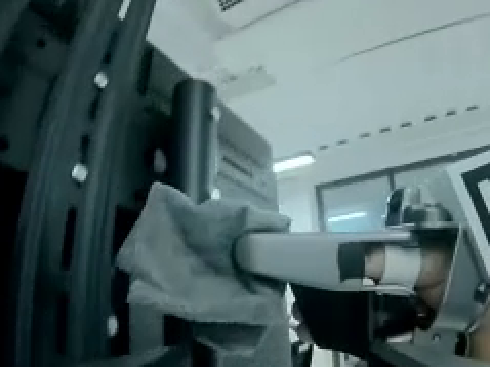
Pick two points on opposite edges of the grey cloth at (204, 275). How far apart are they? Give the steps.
True size: about 7.6 cm
Endpoints: (190, 321), (227, 201)
Size in the image = sqrt((227 - 190)^2 + (321 - 201)^2) = 126 px
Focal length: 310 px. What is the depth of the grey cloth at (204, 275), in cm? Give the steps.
Distance from the camera = focal length * true size / size in the image = 310 * 7.6 / 126 = 18.7 cm
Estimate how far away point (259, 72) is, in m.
2.250
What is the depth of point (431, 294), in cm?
15.7
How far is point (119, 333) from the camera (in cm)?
26.6
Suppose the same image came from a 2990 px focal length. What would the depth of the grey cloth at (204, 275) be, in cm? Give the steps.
Distance from the camera = focal length * true size / size in the image = 2990 * 7.6 / 126 = 180.3 cm
